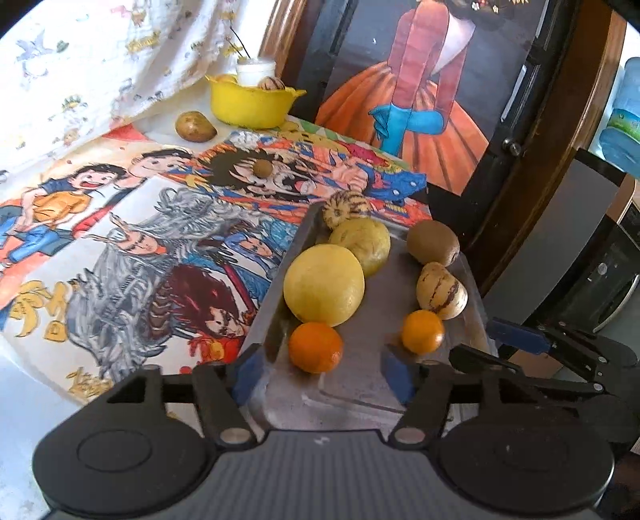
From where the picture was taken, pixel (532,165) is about 771 mm away.
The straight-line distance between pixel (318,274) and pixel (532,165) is 996 mm.
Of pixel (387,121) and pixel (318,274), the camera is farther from pixel (387,121).
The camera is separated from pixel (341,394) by 180 mm.
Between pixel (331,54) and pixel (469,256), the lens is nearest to pixel (331,54).
